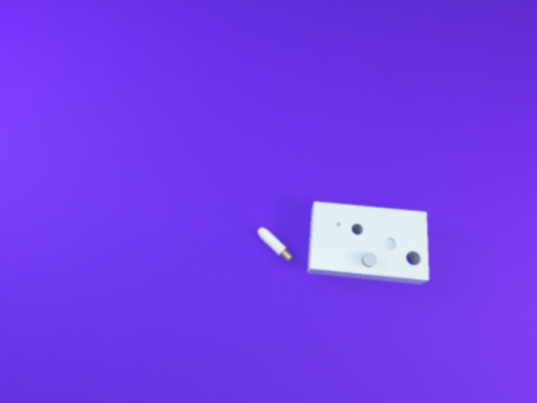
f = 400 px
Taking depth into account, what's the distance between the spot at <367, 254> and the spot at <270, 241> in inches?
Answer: 4.7
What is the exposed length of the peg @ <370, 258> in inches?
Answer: 0.4
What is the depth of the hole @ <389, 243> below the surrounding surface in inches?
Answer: 0.2
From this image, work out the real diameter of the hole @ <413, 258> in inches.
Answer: 0.7
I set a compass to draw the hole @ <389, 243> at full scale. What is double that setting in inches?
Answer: 0.6
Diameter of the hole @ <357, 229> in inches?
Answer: 0.6
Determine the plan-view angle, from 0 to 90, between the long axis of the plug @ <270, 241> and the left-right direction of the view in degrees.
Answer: 45
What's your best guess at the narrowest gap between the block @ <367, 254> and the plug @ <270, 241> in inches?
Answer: 0.8
